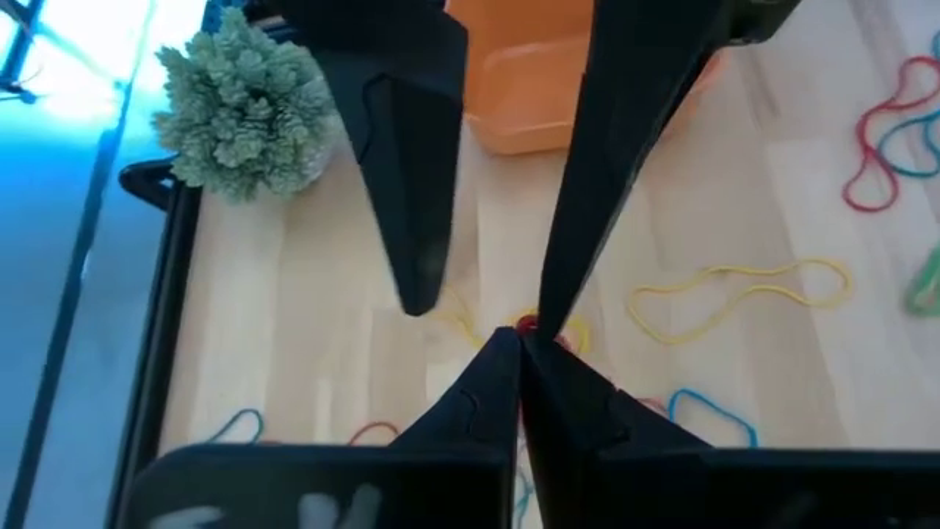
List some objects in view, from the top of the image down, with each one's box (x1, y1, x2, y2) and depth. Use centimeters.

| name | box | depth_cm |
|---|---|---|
| orange plastic container | [446, 0, 724, 154] | 44.4 |
| green object | [154, 7, 341, 201] | 35.3 |
| red rubber band | [842, 56, 940, 213] | 35.0 |
| yellow rubber band | [441, 287, 486, 350] | 38.0 |

